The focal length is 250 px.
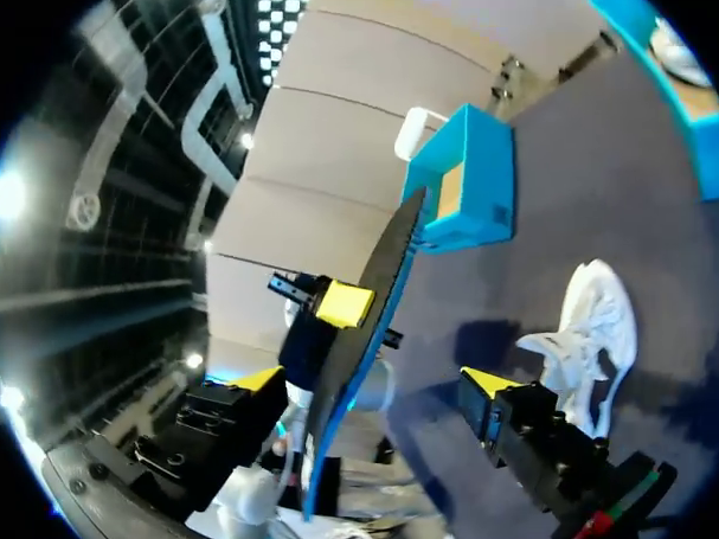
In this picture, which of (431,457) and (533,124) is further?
(431,457)

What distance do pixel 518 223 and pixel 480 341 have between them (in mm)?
260

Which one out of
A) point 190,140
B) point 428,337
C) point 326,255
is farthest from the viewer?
point 190,140

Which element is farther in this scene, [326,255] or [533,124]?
[326,255]

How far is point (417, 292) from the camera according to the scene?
0.832m

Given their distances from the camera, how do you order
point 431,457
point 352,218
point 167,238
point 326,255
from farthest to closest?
point 167,238
point 352,218
point 326,255
point 431,457

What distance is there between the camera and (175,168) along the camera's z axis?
11.977ft

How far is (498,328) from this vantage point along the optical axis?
16.67 inches

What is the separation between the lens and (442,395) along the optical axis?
0.531m

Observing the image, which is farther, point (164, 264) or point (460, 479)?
point (164, 264)

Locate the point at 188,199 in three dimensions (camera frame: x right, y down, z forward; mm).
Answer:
(-3836, -1599, 4493)

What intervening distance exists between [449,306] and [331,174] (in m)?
1.556

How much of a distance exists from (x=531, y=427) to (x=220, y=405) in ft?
0.330

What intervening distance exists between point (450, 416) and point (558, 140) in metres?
0.638

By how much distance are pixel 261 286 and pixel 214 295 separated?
0.413m

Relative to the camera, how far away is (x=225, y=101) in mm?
4100

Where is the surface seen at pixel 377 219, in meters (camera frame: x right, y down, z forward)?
(0.137, -0.390, 1.924)

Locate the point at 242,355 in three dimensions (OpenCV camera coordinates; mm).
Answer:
(-990, 708, 1834)

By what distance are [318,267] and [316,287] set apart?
150.4 cm

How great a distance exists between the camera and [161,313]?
405.5 centimetres

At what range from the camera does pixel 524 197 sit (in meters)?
0.417

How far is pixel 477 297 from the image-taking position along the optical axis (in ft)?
1.686

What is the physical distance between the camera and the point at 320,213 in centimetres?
182.5
